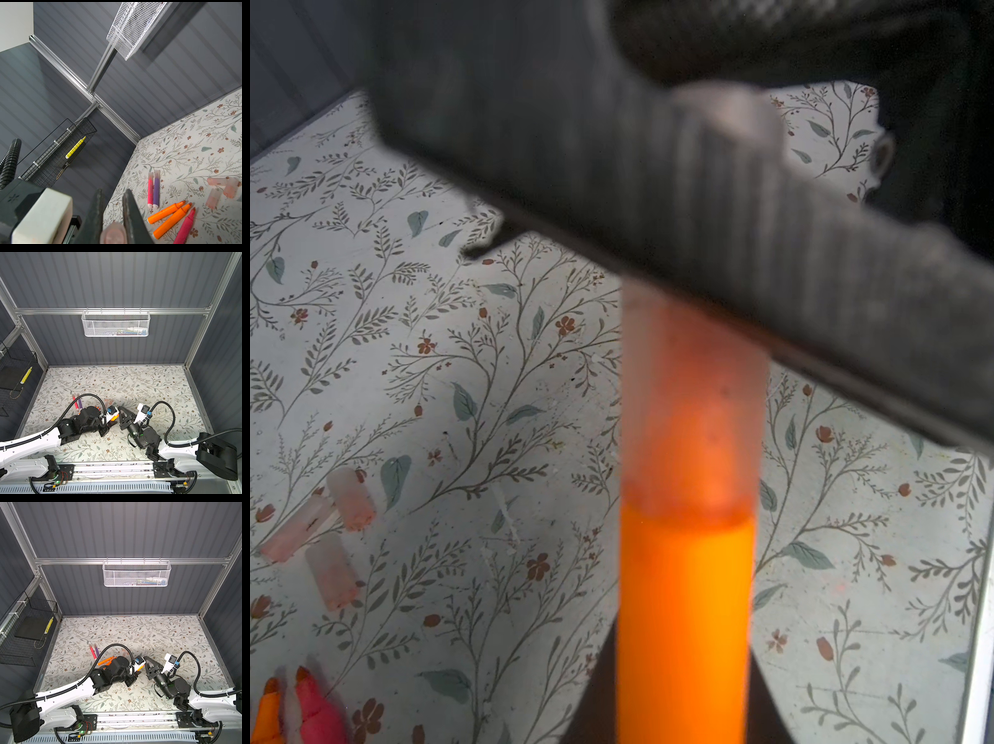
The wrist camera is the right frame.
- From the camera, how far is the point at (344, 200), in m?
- 0.431 m
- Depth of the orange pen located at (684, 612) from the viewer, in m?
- 0.051 m
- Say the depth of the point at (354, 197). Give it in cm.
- 43.1 cm
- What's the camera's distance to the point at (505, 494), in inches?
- 11.1 in
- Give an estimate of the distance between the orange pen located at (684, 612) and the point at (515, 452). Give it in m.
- 0.255 m
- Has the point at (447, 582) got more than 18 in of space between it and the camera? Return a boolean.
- false
